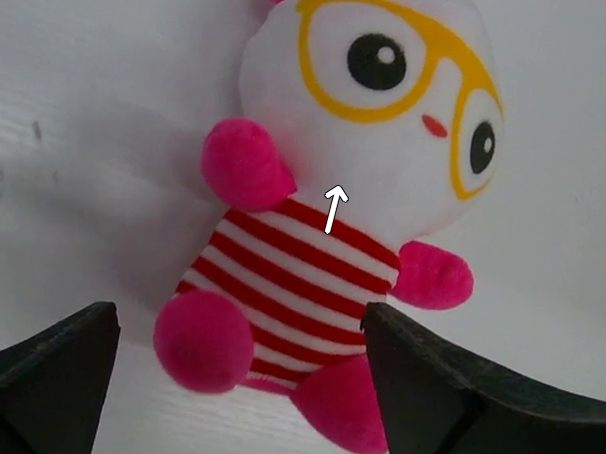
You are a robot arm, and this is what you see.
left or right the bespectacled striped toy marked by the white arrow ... right
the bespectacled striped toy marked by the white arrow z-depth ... 17.5 cm
